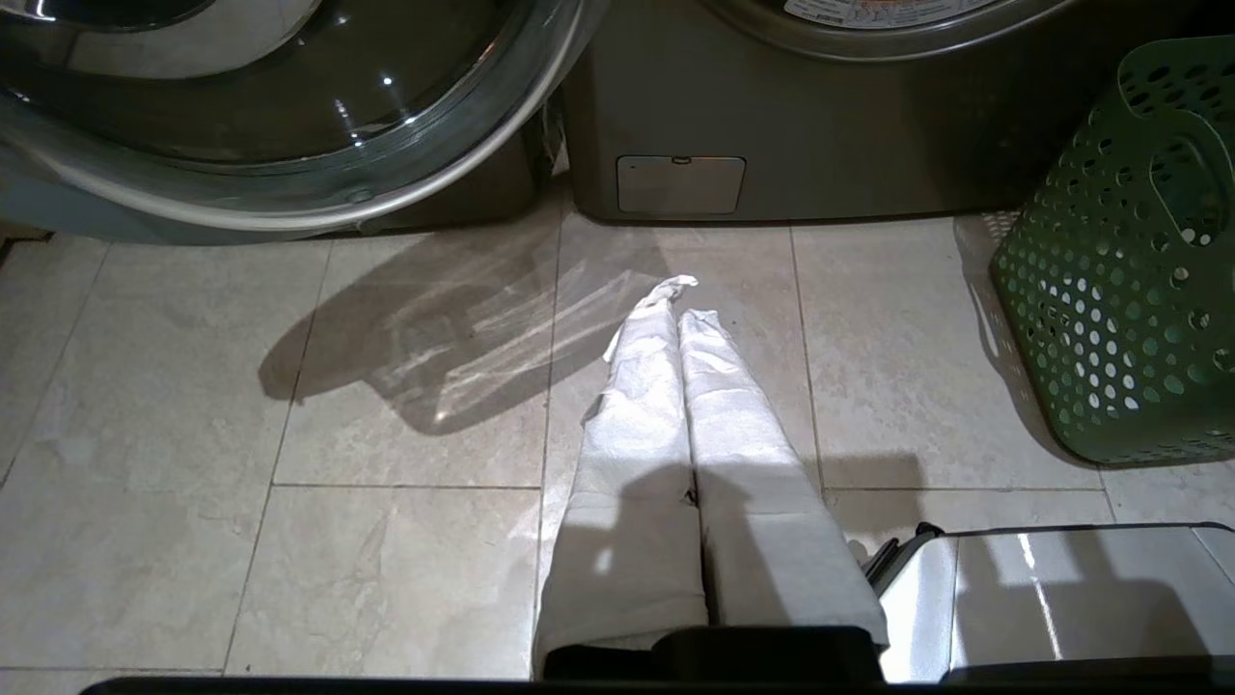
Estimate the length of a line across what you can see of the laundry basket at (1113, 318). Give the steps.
Physical span ~ 39.9 cm
Endpoints: (1113, 88), (1113, 462)
Span in the image = 462 - 88 = 374 px
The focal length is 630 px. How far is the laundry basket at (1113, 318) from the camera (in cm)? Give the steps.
Distance = focal length * physical span / span in the image = 630 * 39.9 / 374 = 67.2 cm
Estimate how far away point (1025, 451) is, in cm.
75.6
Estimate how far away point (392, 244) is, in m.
0.904
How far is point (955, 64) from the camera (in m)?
0.660
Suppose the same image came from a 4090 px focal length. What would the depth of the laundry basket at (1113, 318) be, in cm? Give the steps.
Distance = focal length * physical span / span in the image = 4090 * 39.9 / 374 = 436.3 cm
